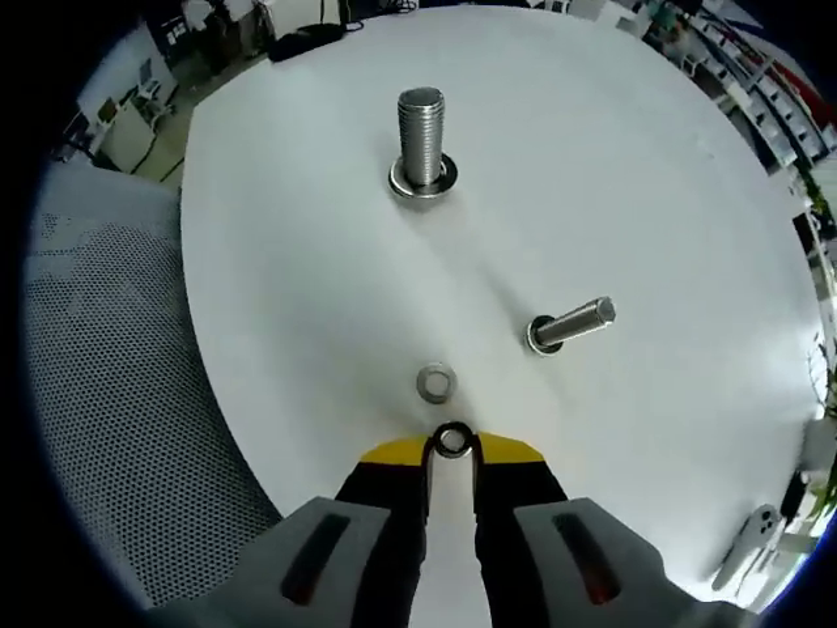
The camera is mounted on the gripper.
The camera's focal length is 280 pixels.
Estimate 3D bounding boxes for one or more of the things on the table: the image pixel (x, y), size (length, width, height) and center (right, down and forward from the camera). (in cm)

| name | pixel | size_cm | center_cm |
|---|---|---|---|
| silver metal bolt | [546, 335] | [1.8, 1.4, 6.1] | [5.7, 0.6, 10.0] |
| silver metal bolt | [421, 170] | [3.5, 2.5, 6.7] | [0.1, -7.4, 11.8] |

